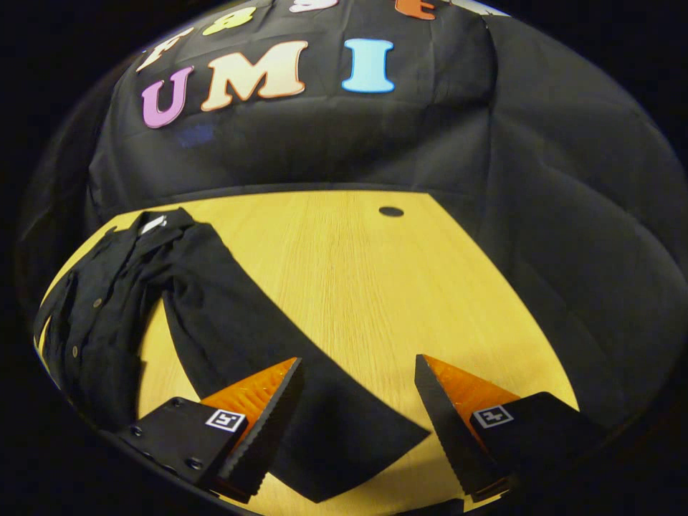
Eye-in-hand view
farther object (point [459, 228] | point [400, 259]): point [459, 228]
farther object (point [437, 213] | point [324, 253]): point [437, 213]
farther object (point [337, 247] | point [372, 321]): point [337, 247]
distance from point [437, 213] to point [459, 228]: 78 mm
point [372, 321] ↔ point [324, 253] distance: 147 mm
